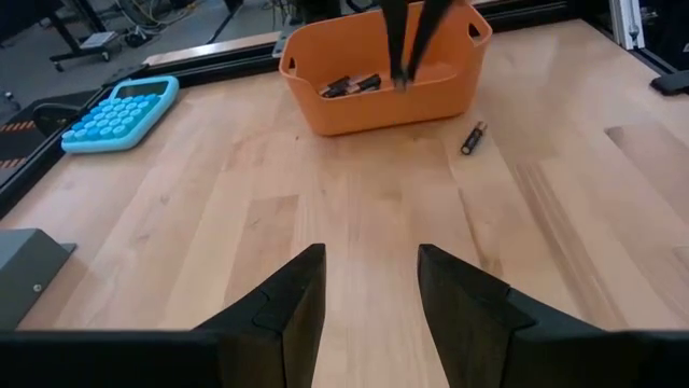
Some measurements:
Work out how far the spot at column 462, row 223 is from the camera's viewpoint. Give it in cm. The depth is 26.7 centimeters.
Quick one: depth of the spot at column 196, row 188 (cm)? I'd say 36.0 centimeters.
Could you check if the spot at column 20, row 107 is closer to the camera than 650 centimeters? Yes
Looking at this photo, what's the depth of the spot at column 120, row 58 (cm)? 356.5 centimeters.
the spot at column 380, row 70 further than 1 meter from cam No
